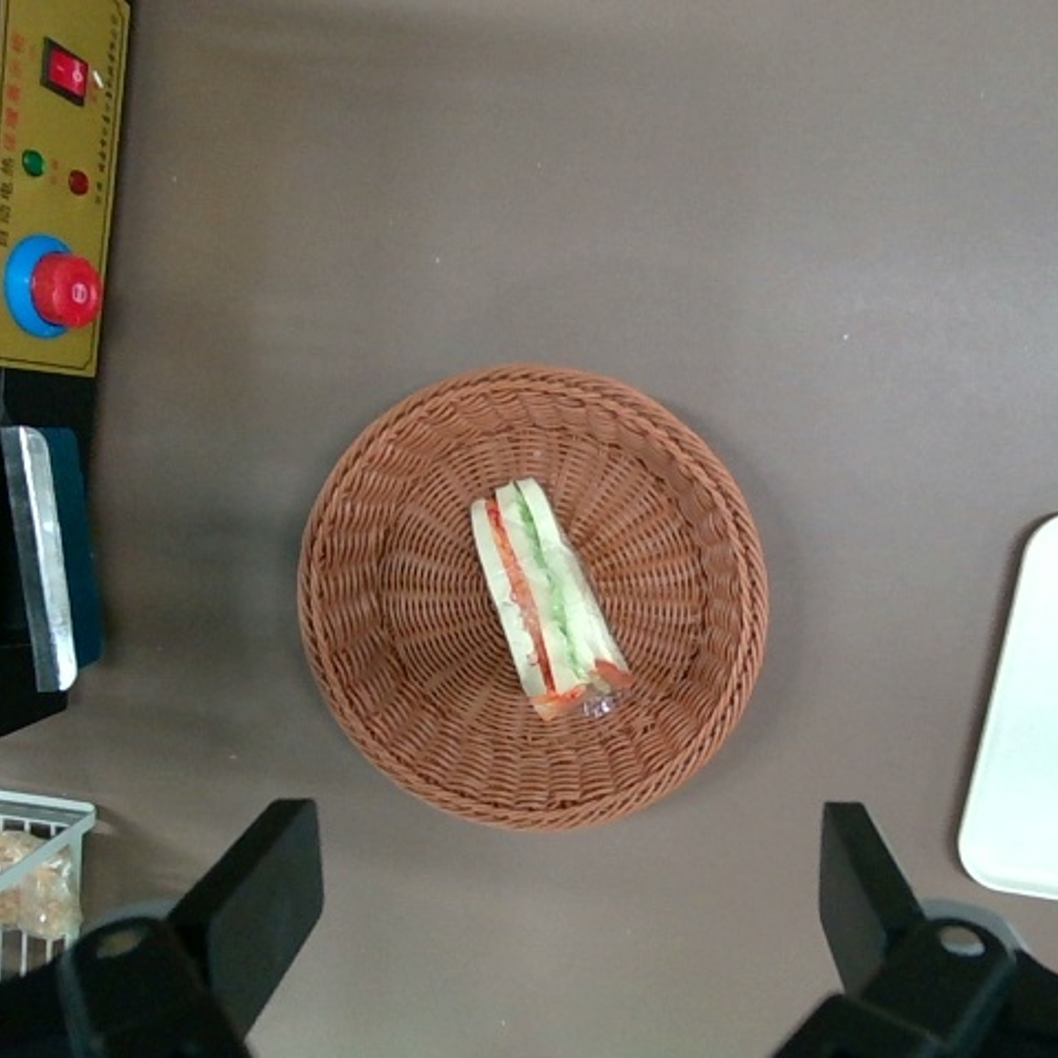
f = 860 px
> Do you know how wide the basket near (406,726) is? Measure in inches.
Approx. 11.5 in.
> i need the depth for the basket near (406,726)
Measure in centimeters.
Approx. 57.0 cm.
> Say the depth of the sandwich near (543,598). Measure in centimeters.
Approx. 49.9 cm.
